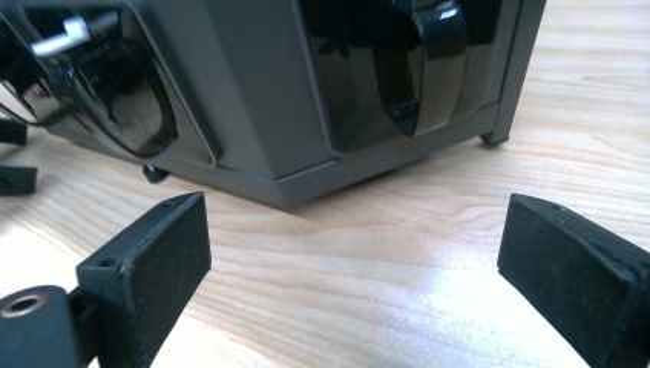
In camera coordinates, the point at (239,253) has a depth of 190 millimetres.
The distance between the lens and the point at (485,236) is 169 millimetres.
The distance from the point at (431,292) to the point at (72,36) is 189 millimetres.
From the lens, the point at (72,36) is about 134 millimetres away.
The camera's distance to the point at (431,292) comes out to 156 millimetres.
The straight-line distance between the point at (485,236) and the point at (359,213) is 67 millimetres.
The point at (374,258) lies at roughly 173 millimetres from the camera.
From where the picture was taken, the point at (359,213) is about 193 millimetres away.
